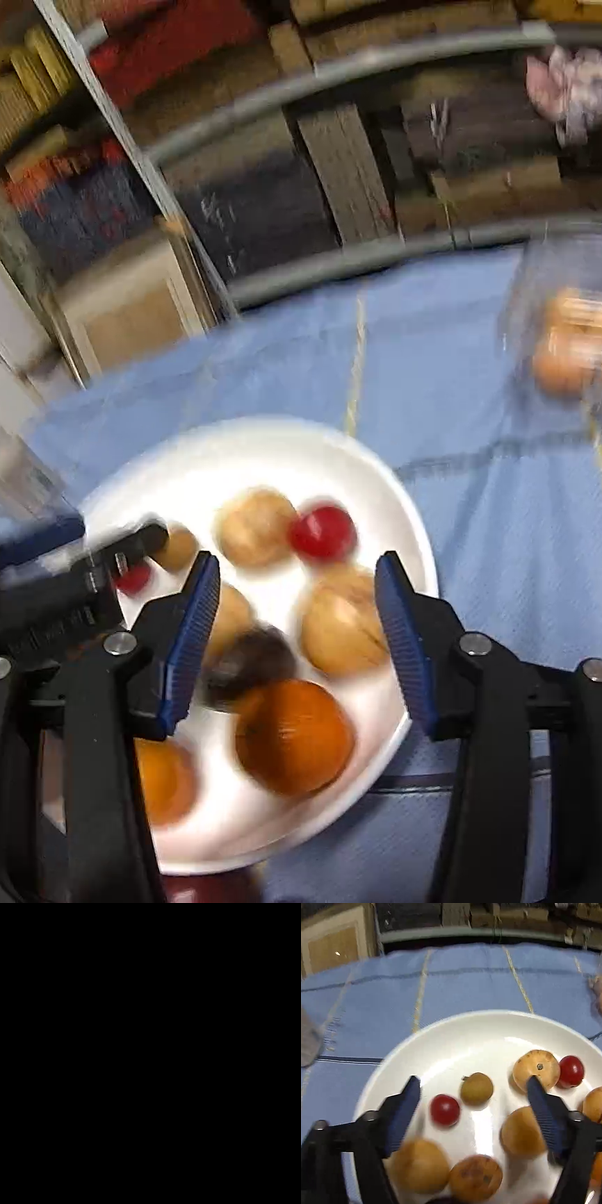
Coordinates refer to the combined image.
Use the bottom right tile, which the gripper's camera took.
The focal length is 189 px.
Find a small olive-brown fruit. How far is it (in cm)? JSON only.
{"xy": [477, 1088], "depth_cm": 15.3}
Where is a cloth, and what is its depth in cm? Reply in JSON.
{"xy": [467, 980], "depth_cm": 29.7}
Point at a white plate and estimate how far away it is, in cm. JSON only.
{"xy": [474, 1023], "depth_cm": 19.7}
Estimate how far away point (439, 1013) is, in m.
0.248
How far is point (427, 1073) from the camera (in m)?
0.172
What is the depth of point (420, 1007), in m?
0.254
